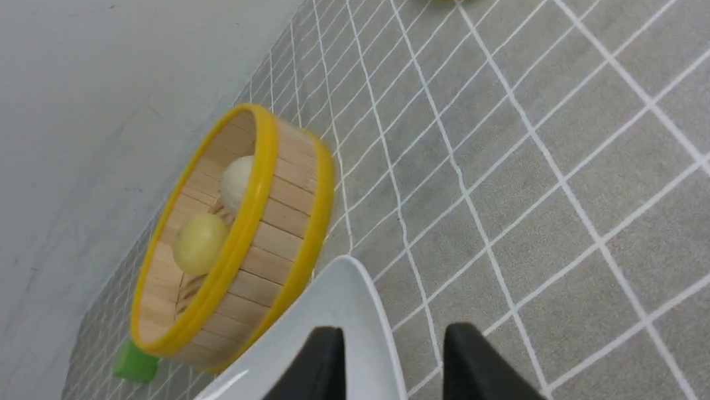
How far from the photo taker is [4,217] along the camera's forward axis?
755 mm

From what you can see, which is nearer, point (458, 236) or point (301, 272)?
point (458, 236)

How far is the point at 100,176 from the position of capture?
75.6cm

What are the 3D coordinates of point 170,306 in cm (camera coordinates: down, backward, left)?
(8.8, -49.4, 15.3)

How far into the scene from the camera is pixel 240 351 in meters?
0.417

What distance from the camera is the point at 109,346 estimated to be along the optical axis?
0.766 metres

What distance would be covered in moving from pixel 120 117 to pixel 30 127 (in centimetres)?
10.2

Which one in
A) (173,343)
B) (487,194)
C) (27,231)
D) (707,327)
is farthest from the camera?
(27,231)

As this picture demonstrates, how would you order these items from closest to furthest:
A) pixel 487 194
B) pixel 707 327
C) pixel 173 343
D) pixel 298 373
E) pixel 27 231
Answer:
1. pixel 298 373
2. pixel 707 327
3. pixel 487 194
4. pixel 173 343
5. pixel 27 231

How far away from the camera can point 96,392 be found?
0.730 metres

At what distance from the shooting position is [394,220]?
385 millimetres

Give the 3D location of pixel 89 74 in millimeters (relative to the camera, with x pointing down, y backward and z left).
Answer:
(-143, -687, 302)

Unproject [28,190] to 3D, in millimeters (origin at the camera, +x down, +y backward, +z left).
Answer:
(-11, -746, 404)

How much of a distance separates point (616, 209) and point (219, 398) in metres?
0.281

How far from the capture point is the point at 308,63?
62.7 centimetres

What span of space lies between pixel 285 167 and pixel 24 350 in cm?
66.8

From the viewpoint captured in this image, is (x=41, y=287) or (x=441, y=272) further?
(x=41, y=287)

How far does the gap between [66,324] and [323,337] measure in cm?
88.3

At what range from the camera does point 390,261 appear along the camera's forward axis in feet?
1.212

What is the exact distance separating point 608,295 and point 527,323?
40 millimetres

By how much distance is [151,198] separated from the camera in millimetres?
791

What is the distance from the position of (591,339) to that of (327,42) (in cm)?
44.1
